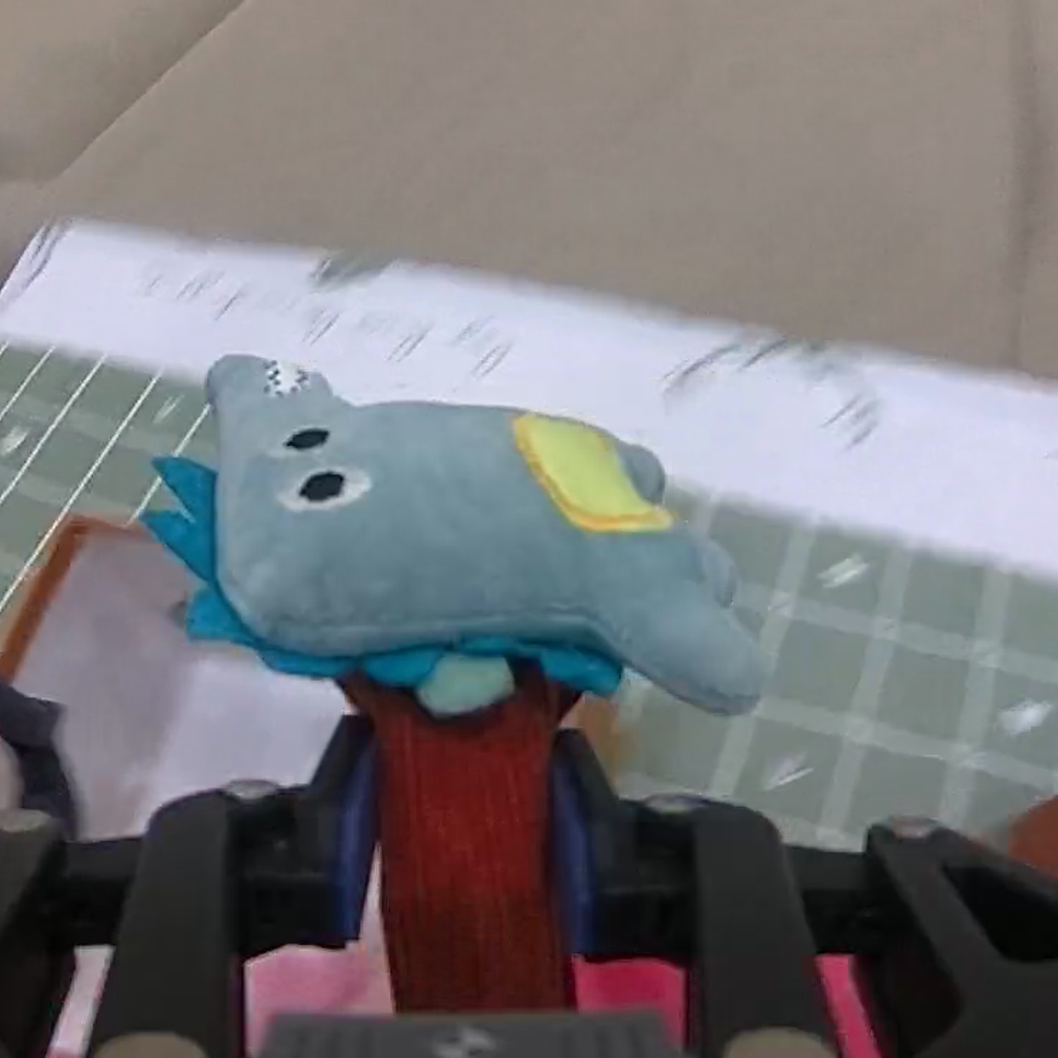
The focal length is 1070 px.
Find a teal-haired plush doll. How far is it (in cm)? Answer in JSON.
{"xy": [422, 546], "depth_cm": 13.1}
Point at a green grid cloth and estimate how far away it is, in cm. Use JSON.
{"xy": [914, 631], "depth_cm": 44.2}
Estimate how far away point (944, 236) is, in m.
0.587
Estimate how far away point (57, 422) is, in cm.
62.0
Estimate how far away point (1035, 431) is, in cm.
49.0
